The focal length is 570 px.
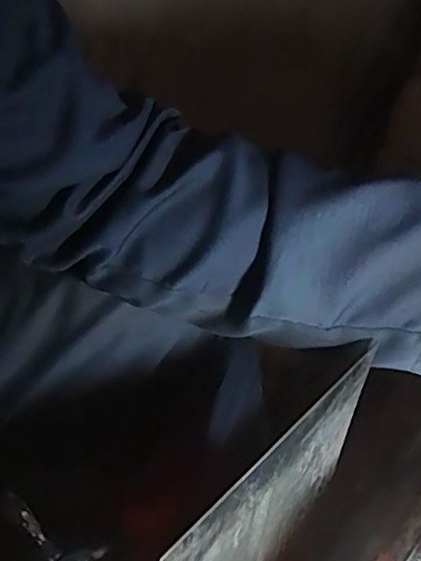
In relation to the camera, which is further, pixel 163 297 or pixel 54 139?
pixel 163 297

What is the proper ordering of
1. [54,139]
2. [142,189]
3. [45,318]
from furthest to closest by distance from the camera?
1. [45,318]
2. [142,189]
3. [54,139]

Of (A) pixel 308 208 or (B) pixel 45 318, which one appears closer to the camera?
(A) pixel 308 208

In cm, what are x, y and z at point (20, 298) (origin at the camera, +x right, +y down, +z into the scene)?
(-13.3, 1.3, 38.8)

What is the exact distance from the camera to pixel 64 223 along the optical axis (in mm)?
322

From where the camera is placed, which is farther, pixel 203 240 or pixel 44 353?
pixel 44 353

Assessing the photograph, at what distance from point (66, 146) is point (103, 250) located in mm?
73

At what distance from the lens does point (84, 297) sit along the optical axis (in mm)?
382

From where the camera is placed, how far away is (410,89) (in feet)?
5.76

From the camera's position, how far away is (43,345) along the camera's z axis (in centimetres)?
39.4

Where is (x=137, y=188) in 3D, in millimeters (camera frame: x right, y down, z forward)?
(-42, -52, 321)

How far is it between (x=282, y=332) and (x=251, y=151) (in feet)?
0.36

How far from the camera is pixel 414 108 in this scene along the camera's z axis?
5.913ft

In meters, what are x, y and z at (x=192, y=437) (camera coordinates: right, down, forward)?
(-0.015, 0.127, 0.458)

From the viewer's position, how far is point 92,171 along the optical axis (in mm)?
304

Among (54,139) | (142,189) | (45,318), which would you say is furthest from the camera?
(45,318)

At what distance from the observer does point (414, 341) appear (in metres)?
0.32

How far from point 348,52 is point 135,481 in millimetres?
1625

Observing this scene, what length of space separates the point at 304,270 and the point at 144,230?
0.09m

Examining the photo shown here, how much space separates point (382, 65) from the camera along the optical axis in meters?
1.73

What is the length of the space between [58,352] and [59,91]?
18.8 cm

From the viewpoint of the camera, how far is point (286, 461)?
289 mm

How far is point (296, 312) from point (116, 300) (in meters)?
0.12
